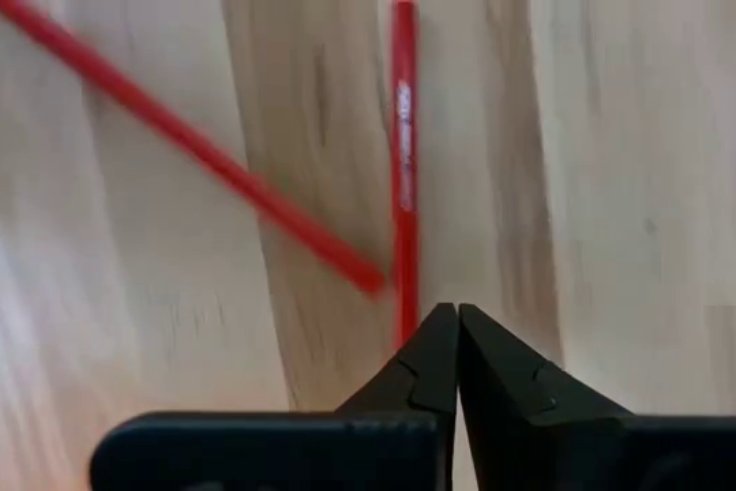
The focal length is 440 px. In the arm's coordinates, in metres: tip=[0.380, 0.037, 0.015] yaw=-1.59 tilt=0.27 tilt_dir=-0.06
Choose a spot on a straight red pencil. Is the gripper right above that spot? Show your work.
Straight red pencil: at (45, 32)
Going straight down, the gripper lands at: (455, 304)
Offset right in the image ≈ -0.115 m
Offset up in the image ≈ 0.079 m
Image right, in the arm's axes = (cos(yaw), sin(yaw)) = (cos(-1.59), sin(-1.59)) = (-0.019, -1.000)
Image up, in the arm's axes = (-sin(yaw), cos(yaw)) = (1.000, -0.019)
Move = offset right × image right + offset up × image up = -0.115 × (-0.019, -1.000) + 0.079 × (1.000, -0.019) = (0.081, 0.113) m
Goal = tip + move = (0.380, 0.037) + (0.081, 0.113) = (0.461, 0.150) m
Length of the move = √(0.081² + 0.113²) = 0.139 m
Lined up (within 0.02 m)? 0.139 ≥ 0.02, so no
